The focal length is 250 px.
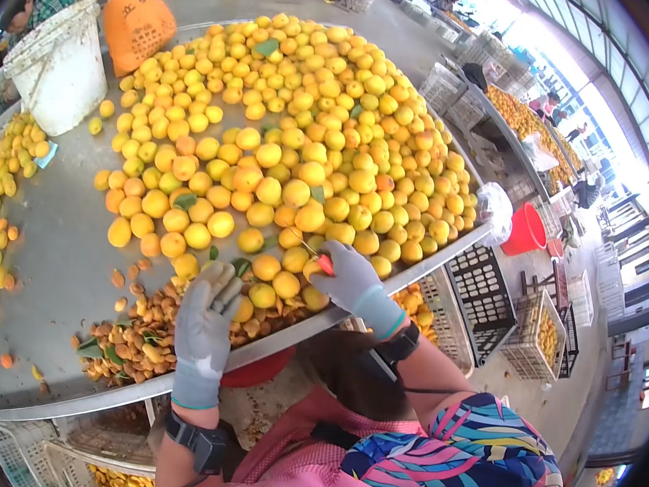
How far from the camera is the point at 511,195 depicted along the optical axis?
1.613 metres

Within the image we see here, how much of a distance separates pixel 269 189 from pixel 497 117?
1.476 meters

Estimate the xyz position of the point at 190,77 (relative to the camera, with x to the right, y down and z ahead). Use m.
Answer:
(-0.328, -0.422, 0.470)

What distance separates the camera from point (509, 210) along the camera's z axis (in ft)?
2.111

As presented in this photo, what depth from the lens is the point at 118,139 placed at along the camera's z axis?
38.0cm

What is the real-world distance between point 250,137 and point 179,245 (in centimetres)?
24.4

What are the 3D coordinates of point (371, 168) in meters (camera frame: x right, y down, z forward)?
(0.098, -0.155, 0.507)

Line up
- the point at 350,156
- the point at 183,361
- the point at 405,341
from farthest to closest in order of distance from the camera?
the point at 350,156, the point at 405,341, the point at 183,361

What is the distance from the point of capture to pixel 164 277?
1.195 ft

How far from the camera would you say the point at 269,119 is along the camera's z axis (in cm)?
54.2

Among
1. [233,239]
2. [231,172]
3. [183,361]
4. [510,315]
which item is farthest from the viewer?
[510,315]

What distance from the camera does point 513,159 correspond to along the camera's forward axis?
1868 mm

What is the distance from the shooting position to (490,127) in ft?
6.131

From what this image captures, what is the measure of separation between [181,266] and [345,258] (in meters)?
0.252

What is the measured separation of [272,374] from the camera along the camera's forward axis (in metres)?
0.524

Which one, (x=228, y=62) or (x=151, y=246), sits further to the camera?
(x=228, y=62)

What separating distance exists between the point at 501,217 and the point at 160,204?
0.853m

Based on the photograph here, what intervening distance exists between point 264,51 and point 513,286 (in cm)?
169.7

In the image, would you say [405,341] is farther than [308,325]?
No

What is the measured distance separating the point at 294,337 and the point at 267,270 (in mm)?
114

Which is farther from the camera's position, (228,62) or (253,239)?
(228,62)

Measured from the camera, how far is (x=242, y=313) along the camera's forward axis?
35.6cm

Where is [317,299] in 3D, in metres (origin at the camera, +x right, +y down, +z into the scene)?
(-0.011, 0.087, 0.391)
